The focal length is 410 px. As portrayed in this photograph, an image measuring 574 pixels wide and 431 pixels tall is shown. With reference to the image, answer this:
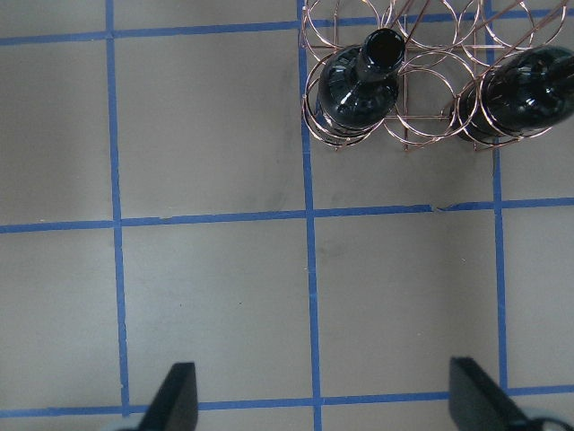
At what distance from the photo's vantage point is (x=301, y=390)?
1.725 ft

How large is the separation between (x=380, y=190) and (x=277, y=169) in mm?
133

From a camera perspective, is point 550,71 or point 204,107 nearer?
point 550,71

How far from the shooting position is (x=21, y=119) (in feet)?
1.714

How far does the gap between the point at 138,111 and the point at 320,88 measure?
0.876 feet

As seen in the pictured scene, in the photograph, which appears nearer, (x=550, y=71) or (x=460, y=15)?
(x=550, y=71)

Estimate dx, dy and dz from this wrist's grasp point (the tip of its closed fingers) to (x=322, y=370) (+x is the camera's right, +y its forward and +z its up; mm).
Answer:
(27, 366, -140)

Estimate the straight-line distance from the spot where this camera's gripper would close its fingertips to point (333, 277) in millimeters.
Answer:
367

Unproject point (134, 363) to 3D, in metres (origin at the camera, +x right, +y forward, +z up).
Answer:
(-0.200, 0.526, -0.191)

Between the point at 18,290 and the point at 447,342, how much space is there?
549 millimetres

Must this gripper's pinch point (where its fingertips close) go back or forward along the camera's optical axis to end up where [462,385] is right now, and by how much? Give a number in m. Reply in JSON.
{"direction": "back", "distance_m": 0.026}

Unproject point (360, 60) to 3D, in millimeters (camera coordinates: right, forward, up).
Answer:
(46, 279, 102)

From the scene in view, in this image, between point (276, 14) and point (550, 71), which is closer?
point (550, 71)

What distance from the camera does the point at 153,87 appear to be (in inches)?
20.53

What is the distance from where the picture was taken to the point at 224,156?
52.2cm

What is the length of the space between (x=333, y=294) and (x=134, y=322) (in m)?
0.254

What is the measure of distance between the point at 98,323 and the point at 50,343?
67mm

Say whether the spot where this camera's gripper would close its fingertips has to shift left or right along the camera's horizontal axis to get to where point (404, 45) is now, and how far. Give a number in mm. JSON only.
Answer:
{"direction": "right", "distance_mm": 62}

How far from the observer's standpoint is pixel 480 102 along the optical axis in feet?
1.347

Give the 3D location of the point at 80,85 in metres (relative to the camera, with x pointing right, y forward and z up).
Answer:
(-0.268, 0.522, 0.160)

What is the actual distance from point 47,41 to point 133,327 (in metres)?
0.377

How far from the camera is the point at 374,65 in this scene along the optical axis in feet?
0.879

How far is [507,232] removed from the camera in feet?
1.711

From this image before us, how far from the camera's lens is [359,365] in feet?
1.723

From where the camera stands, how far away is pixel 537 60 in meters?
0.350
